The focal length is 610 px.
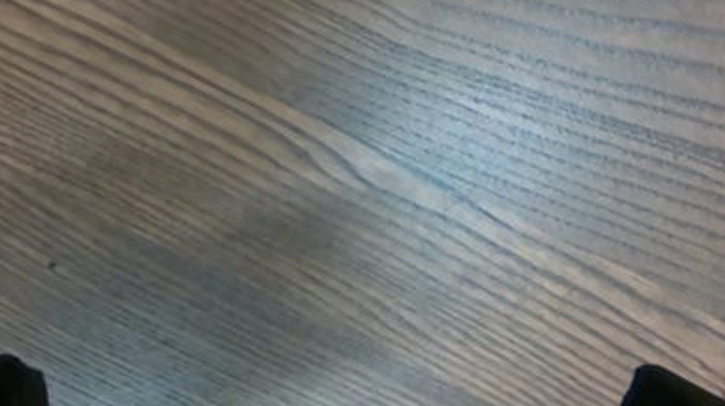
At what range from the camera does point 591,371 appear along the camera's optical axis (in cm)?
25.8

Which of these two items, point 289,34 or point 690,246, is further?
point 690,246

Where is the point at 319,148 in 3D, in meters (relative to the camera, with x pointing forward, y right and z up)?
(0.237, -0.017, 0.021)

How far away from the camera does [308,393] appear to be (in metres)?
0.247

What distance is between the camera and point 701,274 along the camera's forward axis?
10.18 inches

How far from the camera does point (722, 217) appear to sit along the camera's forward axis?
0.843 feet

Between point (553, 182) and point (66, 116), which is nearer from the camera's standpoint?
point (66, 116)

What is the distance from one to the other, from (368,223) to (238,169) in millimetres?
55

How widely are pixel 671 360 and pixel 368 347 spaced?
0.127 metres

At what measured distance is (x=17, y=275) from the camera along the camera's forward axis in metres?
0.230

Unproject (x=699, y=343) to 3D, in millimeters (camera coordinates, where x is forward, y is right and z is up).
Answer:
(262, 139, -58)

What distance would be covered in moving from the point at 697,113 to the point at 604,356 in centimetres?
10.6

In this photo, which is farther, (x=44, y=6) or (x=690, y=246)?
(x=690, y=246)

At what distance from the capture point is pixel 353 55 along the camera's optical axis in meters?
0.235

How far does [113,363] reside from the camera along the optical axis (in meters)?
0.238

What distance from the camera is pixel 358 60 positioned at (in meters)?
0.235

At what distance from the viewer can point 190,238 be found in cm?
23.6

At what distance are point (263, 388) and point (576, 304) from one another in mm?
131

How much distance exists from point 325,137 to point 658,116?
0.442ft

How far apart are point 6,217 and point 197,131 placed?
81 millimetres

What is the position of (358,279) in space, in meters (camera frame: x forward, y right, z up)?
(0.244, -0.002, -0.030)
